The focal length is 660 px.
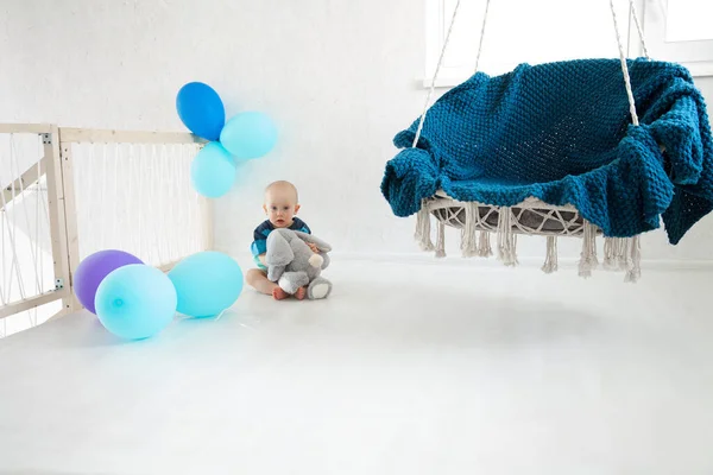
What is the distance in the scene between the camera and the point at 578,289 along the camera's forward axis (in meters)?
2.47

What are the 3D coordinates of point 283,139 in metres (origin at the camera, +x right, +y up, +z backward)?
(-0.34, 0.46, -3.12)

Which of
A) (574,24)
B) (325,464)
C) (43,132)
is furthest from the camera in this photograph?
(574,24)

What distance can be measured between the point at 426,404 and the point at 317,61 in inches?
79.4

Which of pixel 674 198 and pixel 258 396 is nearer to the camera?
pixel 258 396

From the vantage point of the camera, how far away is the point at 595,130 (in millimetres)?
2123

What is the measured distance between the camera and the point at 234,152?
2926 mm

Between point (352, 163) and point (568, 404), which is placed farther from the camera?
point (352, 163)

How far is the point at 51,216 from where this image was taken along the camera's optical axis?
222 cm

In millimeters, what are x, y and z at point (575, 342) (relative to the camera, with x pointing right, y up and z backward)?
(606, -291, -1833)

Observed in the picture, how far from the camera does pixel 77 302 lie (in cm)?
229

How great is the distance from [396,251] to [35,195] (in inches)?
79.9

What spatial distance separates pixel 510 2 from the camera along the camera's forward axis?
2861mm

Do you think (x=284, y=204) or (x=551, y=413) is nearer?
(x=551, y=413)

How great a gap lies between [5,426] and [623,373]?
138 centimetres

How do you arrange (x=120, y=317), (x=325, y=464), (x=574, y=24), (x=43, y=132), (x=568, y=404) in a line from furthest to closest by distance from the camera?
(x=574, y=24), (x=43, y=132), (x=120, y=317), (x=568, y=404), (x=325, y=464)

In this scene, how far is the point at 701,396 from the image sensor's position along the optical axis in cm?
145

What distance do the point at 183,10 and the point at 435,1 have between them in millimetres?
1199

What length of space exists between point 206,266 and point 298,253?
1.35 feet

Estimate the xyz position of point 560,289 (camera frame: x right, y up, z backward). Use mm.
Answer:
(762, -193, -2477)

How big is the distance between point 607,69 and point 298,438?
1593 millimetres

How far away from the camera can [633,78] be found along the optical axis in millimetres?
2064

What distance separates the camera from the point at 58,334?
2.01 meters
